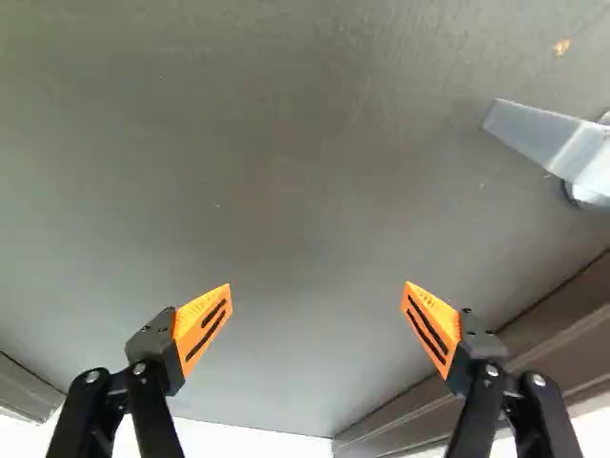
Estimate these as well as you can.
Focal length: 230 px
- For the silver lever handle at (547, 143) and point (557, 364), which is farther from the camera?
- point (557, 364)
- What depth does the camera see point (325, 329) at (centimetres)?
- 30.0 centimeters
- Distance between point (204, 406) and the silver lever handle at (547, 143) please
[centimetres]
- 74.6 centimeters
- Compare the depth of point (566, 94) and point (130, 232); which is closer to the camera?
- point (566, 94)
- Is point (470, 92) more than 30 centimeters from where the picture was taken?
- no
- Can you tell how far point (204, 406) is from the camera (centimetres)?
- 55.6 centimeters
